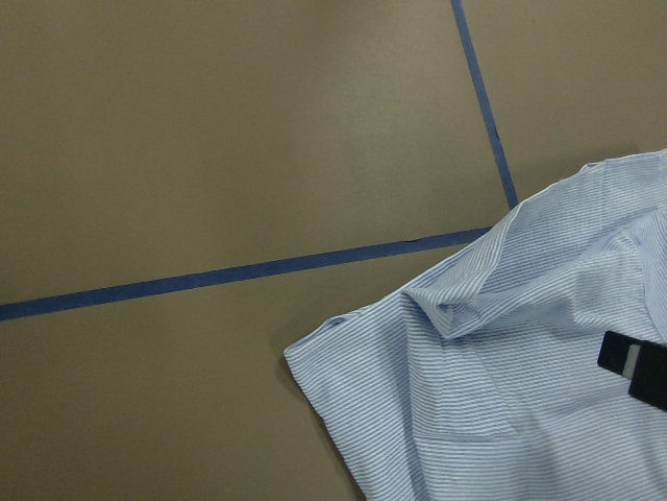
> what is distance of the surface at (537, 427) to the camera
Roughly 34.2 centimeters
> Give me the range from the camera to the surface at (548, 406).
Roughly 34.8 centimeters
> How far from the surface at (537, 427) is the surface at (155, 166)?
Roughly 32.4 centimeters
> Is the surface at (155, 166) nearer the camera than the surface at (559, 217), or is it the reverse?
The surface at (155, 166)
